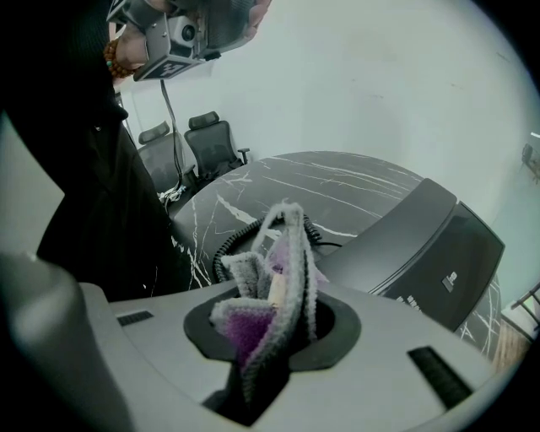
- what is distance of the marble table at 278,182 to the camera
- Approx. 13.3 in
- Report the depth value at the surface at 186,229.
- Approx. 9.4 in
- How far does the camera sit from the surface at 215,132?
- Approx. 50.6 in
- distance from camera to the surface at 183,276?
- Approx. 6.3 in
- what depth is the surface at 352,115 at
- Approx. 20.2 in
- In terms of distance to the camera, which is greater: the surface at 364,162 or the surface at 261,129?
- The surface at 261,129
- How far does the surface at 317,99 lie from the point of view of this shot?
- Approx. 23.2 in
